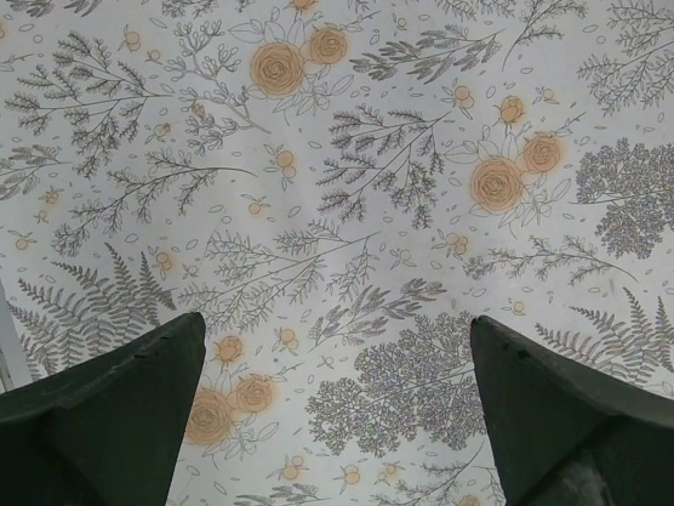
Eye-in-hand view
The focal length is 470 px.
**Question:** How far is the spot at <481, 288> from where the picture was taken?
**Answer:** The image puts the spot at <481, 288> at a depth of 35.3 centimetres.

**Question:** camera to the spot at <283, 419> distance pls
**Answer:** The image puts the spot at <283, 419> at a depth of 35.7 centimetres.

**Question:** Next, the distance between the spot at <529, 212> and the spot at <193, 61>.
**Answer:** The spot at <529, 212> and the spot at <193, 61> sit about 27.2 centimetres from each other.

